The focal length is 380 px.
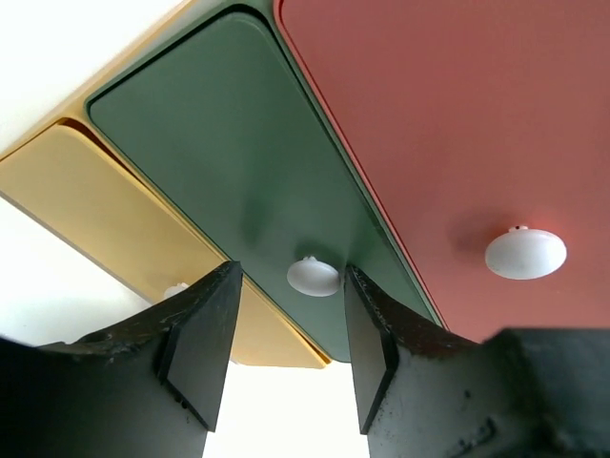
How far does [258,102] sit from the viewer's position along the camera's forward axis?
0.097 metres

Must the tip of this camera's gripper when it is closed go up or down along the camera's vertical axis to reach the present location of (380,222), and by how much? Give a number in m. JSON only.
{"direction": "up", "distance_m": 0.020}

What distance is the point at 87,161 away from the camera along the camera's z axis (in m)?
0.128

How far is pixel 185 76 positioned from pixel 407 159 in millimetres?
62

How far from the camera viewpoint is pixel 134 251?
168 millimetres

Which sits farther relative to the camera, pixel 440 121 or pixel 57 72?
pixel 57 72

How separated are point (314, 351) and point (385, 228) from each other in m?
0.112

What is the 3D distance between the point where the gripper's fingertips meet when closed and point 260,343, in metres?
0.084

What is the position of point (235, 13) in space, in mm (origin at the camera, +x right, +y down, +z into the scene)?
(-15, -48, 82)

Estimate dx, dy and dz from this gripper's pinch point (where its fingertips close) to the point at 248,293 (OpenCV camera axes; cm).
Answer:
(-2.0, 1.2, 2.5)

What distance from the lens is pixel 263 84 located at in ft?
0.305

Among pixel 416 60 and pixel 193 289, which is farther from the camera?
pixel 193 289

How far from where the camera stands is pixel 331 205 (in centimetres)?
12.0

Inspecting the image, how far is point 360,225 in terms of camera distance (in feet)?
0.406

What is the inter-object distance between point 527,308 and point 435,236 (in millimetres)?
52

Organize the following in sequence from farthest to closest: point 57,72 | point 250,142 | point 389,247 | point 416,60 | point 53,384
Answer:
point 57,72
point 389,247
point 250,142
point 416,60
point 53,384

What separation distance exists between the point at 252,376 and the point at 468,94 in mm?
245

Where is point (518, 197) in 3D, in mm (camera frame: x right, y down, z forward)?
(59, -10, 103)

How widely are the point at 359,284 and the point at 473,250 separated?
0.127 ft

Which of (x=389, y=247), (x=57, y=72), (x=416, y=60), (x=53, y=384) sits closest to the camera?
(x=53, y=384)

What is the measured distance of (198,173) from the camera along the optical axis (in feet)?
0.399

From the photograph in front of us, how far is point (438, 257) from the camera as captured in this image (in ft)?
0.418

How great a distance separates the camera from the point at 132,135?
4.56 inches

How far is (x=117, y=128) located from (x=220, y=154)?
0.033m

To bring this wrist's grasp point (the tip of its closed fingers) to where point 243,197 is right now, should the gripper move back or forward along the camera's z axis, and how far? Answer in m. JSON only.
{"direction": "back", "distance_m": 0.024}

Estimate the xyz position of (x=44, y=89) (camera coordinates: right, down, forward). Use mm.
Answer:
(-129, -71, 184)

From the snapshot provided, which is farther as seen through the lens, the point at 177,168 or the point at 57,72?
the point at 57,72
